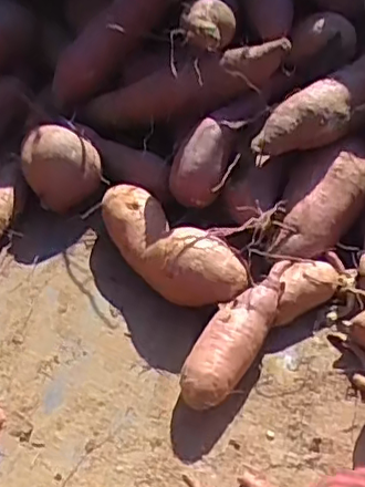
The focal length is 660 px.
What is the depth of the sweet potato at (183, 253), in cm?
54.2
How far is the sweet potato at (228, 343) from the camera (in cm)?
49.7
